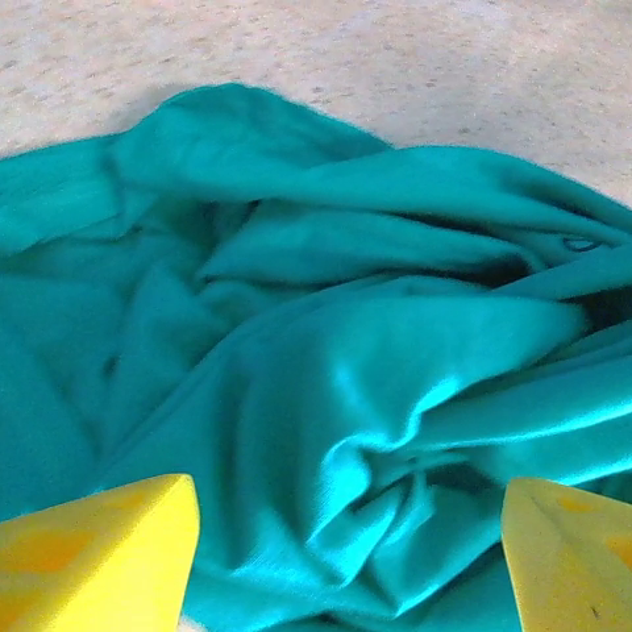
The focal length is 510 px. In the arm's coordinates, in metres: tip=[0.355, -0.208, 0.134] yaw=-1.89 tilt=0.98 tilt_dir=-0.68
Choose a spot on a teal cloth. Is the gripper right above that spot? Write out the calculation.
Teal cloth: at (258, 299)
Spot straight below the gripper: (259, 514)
Gap right in the picture ≈ 0.001 m
Gap up in the picture ≈ 0.073 m
Picture right, in the arm's axes = (cos(yaw), sin(yaw)) = (cos(-1.89), sin(-1.89)) = (-0.314, -0.949)
Picture up, in the arm's axes = (-sin(yaw), cos(yaw)) = (0.949, -0.314)
Move = gap right × picture right + gap up × picture up = 0.001 × (-0.314, -0.949) + 0.073 × (0.949, -0.314) = (0.069, -0.024) m
Target = tip + move = (0.355, -0.208) + (0.069, -0.024) = (0.424, -0.232) m
Distance to move = √(0.069² + (-0.024)²) = 0.073 m
Lined up (within 0.02 m)? 0.073 ≥ 0.02, so no
